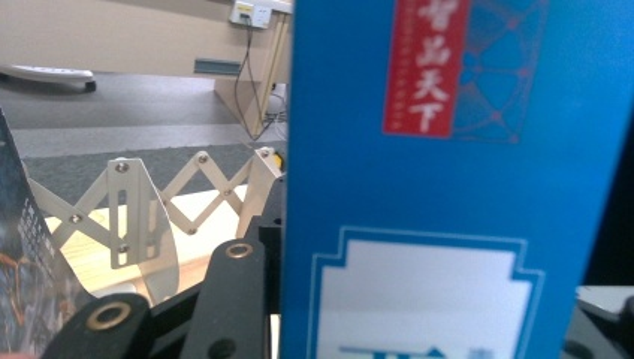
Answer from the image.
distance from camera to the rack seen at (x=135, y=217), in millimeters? 297 millimeters from the camera.
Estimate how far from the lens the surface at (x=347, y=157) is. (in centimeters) It's about 5.2 centimeters away.
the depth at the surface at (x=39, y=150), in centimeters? Depth: 125.6 centimeters.
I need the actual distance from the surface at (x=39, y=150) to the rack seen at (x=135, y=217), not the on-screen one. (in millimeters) I'd say 1336 millimeters.
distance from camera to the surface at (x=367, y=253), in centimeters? It's about 5.7 centimeters away.
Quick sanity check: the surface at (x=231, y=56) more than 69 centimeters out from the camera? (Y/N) Y
